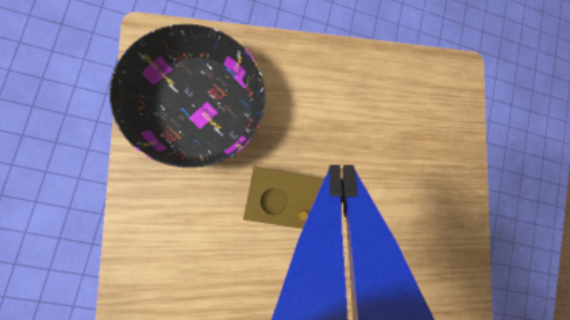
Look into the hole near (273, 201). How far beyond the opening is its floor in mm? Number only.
10
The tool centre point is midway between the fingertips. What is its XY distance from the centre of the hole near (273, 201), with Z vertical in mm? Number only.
28
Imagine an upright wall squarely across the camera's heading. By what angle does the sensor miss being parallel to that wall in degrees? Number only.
83
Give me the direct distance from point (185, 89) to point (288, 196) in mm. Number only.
168
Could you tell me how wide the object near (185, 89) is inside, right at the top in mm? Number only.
142
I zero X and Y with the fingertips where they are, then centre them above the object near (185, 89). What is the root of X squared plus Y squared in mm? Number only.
131
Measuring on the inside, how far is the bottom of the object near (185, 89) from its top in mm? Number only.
54
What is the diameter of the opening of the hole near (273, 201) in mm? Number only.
29
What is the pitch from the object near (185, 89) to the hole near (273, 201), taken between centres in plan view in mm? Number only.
135
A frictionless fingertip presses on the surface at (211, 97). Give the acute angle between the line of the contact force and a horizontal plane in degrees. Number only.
90
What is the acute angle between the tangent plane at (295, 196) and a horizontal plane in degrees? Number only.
1
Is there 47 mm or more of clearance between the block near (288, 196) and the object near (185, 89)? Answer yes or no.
no
